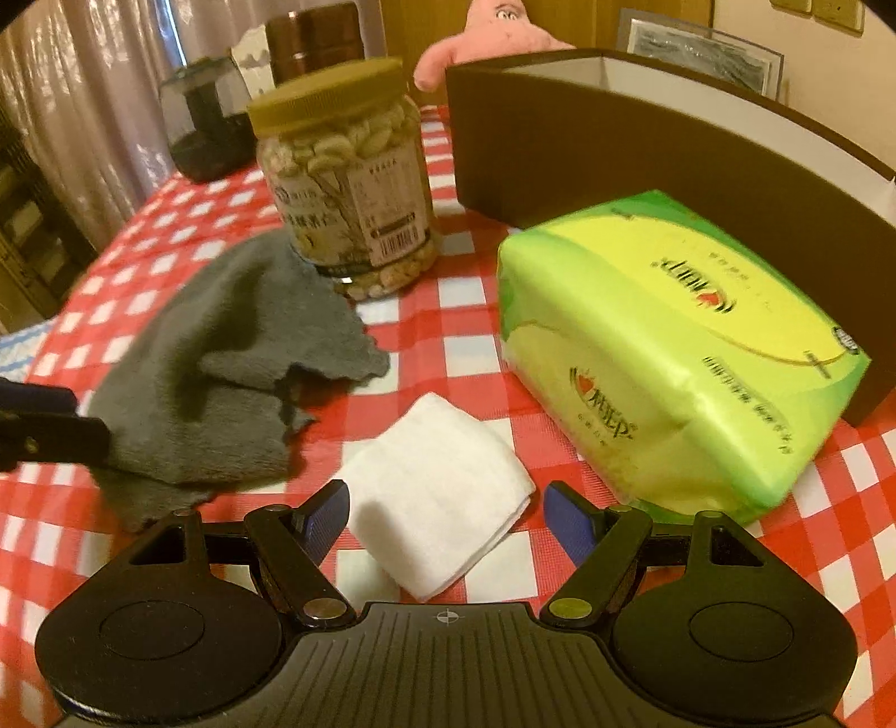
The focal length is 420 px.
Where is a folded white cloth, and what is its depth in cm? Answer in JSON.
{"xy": [442, 493], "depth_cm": 17.3}
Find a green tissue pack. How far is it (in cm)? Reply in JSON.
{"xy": [672, 347], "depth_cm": 10.7}
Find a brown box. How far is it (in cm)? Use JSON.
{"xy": [644, 150], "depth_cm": 17.9}
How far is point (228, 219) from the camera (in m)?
0.358
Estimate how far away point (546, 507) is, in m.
0.141
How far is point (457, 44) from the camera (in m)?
0.362
